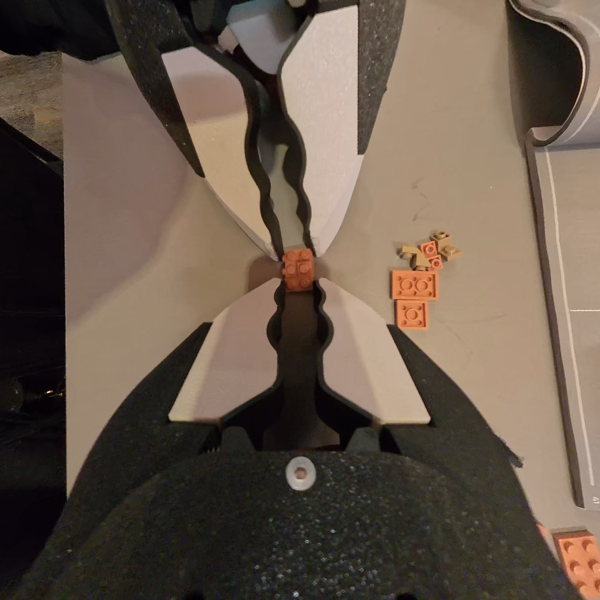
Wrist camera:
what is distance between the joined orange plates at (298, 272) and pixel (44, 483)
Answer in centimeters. About 18.9 cm.
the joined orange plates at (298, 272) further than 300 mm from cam No.
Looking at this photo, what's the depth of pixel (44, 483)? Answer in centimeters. About 14.4 cm.
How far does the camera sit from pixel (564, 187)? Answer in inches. About 5.3 in.
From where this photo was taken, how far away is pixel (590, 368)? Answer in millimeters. About 124 mm.
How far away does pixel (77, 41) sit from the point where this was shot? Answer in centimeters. About 17.5 cm.
